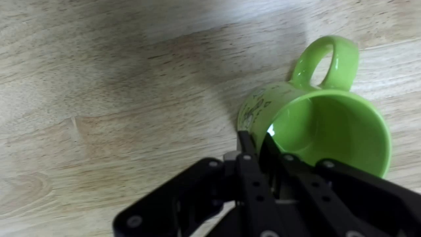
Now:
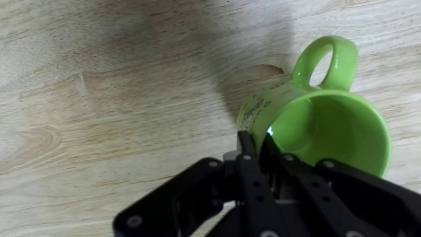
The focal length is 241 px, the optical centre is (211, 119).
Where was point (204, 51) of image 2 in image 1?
[205, 95]
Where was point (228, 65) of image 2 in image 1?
[232, 109]
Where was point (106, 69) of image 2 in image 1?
[101, 113]
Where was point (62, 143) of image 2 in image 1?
[53, 190]
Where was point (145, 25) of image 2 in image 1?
[143, 68]
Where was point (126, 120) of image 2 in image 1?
[122, 166]
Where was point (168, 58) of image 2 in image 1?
[167, 102]
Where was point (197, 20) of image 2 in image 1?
[199, 63]
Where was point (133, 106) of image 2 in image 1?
[130, 151]
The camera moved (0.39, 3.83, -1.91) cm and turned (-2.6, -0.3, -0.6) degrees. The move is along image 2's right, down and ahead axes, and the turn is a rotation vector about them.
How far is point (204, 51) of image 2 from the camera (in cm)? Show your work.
Same point in image 1: (205, 95)
Lens distortion: small
Without the rotation = (205, 95) rotated by (2.6, 0.3, 0.6) degrees = (207, 84)
Shift in y = 84 - 51 = 33 px
Pixels from centre = 84 - 119 = -35 px
Depth = (focal length * move down - pixels from centre * move ahead) / shift = (241 * 3.83 - (-35) * (-1.91)) / 33 = (923.03 - 66.85) / 33 = 856.18 / 33 = 25.9 cm
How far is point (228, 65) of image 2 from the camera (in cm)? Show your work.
Same point in image 1: (232, 109)
Lens distortion: small
Without the rotation = (232, 109) rotated by (2.6, 0.3, 0.6) degrees = (233, 98)
Shift in y = 98 - 65 = 33 px
Pixels from centre = 98 - 119 = -21 px
Depth = (focal length * move down - pixels from centre * move ahead) / shift = (241 * 3.83 - (-21) * (-1.91)) / 33 = (923.03 - 40.11) / 33 = 882.92 / 33 = 26.8 cm
